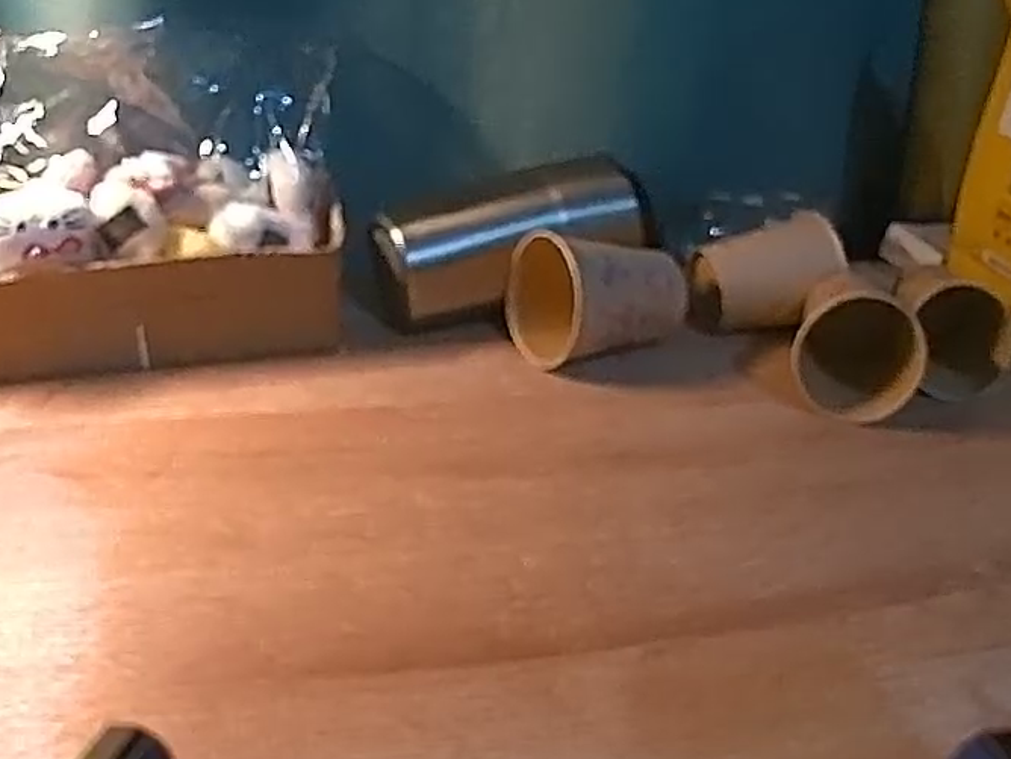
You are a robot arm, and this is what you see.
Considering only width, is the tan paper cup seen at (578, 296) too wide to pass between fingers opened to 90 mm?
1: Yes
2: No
2
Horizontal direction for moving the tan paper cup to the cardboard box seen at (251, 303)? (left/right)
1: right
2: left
2
